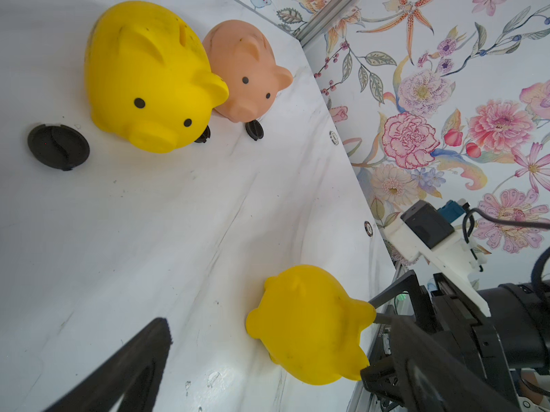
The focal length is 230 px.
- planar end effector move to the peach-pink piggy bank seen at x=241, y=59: left by 1.7 inches, up by 4.1 inches
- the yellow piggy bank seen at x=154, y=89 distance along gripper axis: 4.9 inches
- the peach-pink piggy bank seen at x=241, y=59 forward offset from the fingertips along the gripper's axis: 9.3 inches
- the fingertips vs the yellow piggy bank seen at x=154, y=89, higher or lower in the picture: lower
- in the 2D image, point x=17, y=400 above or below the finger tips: below
